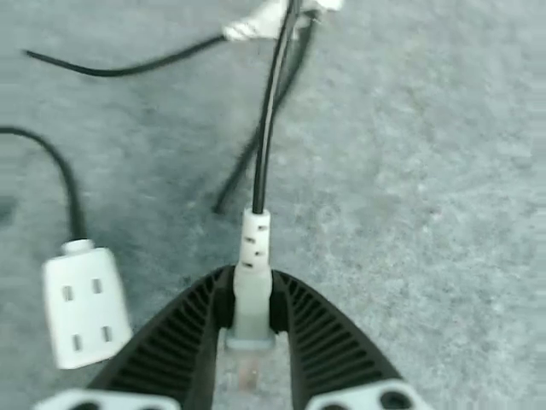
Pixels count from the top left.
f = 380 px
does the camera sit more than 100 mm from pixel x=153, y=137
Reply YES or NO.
YES
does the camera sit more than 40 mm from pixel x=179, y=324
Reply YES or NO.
YES
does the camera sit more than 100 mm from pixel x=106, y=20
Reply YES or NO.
YES
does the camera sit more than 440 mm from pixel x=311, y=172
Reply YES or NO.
NO
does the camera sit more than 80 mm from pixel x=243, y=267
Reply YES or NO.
YES
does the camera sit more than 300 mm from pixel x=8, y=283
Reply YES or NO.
NO
